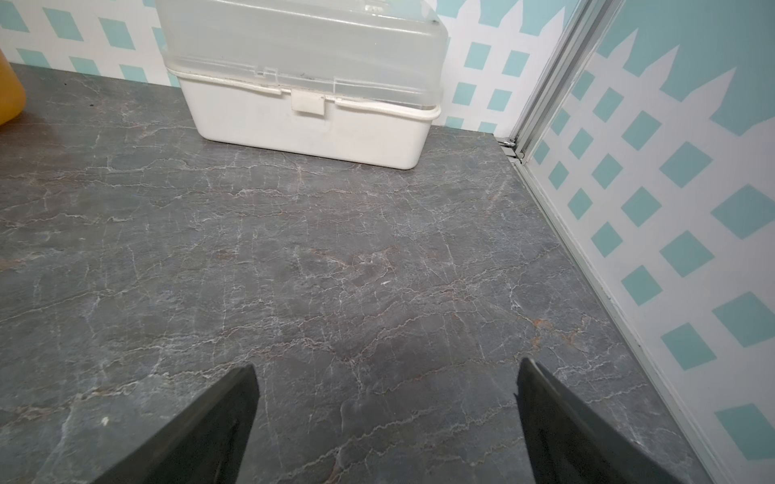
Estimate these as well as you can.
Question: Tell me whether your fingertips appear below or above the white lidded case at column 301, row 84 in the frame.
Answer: Below.

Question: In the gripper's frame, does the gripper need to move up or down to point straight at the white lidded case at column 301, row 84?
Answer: Up.

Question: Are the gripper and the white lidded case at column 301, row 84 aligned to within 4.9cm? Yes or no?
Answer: No.

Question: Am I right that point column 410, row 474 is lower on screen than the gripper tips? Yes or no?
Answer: Yes.

